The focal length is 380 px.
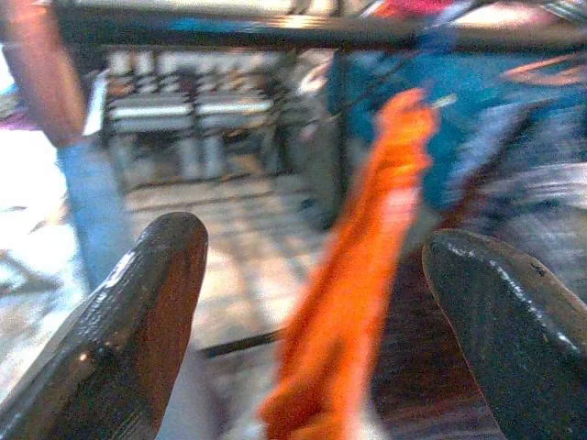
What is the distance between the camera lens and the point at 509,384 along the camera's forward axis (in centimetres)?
6.9

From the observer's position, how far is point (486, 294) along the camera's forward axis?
7.5 centimetres

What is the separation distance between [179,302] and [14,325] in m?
1.161

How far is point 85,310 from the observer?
62mm

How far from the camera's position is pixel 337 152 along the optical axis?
0.993 metres

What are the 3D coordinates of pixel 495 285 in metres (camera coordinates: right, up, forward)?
(0.038, -0.013, 0.073)

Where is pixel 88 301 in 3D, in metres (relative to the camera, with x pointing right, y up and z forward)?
(-0.036, -0.014, 0.065)

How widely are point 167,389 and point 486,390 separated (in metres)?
0.065

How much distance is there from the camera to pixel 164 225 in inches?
3.48

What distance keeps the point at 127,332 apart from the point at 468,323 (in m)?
0.068

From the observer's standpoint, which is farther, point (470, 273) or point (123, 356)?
point (470, 273)

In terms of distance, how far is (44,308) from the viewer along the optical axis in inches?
39.51

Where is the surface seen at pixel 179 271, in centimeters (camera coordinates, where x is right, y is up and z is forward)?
(-2.4, -1.0, 7.7)

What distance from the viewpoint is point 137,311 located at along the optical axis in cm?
6.2

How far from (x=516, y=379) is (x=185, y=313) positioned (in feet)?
0.218

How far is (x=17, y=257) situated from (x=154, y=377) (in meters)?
1.138

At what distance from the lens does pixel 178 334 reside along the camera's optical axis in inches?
3.09

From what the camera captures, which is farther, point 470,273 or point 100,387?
point 470,273

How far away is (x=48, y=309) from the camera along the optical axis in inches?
39.46

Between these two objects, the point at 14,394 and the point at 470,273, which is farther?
the point at 470,273
